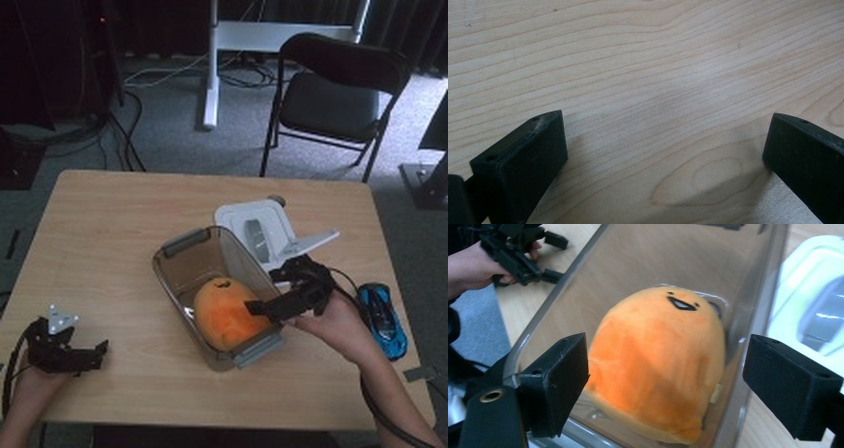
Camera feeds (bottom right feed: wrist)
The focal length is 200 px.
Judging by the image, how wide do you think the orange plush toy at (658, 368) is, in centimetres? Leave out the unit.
11.4

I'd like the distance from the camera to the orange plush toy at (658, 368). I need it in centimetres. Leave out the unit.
14.6

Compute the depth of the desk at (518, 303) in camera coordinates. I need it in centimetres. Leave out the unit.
35.7

